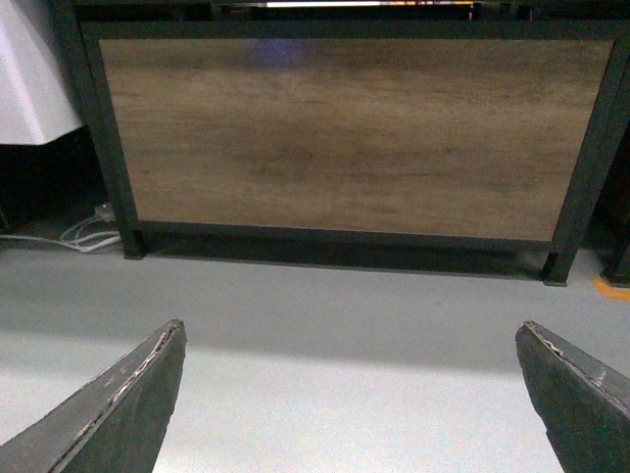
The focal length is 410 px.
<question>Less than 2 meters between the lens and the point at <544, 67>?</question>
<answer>yes</answer>
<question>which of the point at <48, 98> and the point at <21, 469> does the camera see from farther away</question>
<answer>point at <48, 98></answer>
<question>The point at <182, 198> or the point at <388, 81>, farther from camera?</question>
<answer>point at <182, 198></answer>
